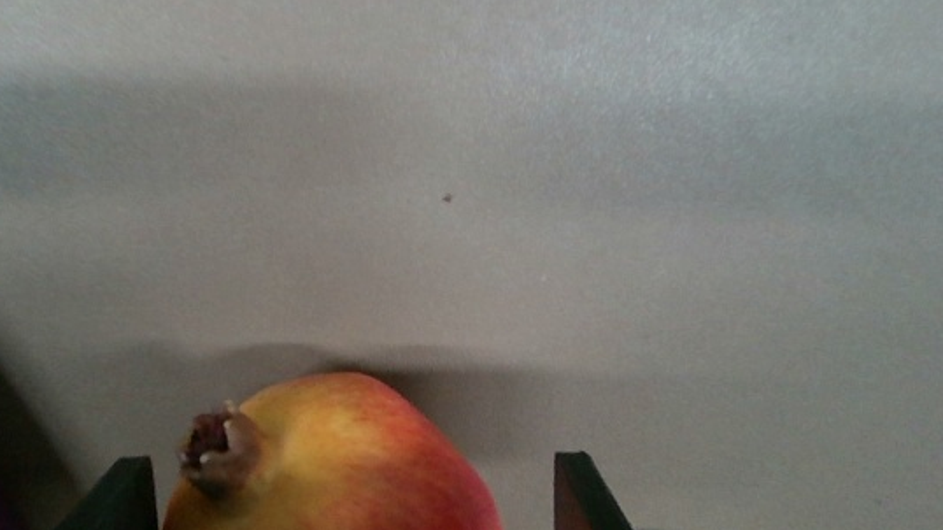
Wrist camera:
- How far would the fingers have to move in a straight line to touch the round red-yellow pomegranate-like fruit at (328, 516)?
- 0.034 meters
